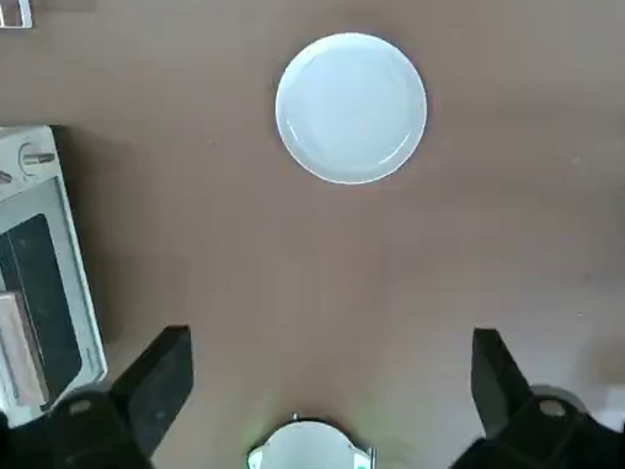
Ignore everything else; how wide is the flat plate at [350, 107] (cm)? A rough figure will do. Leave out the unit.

19

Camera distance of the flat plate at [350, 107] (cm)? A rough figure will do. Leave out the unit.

59

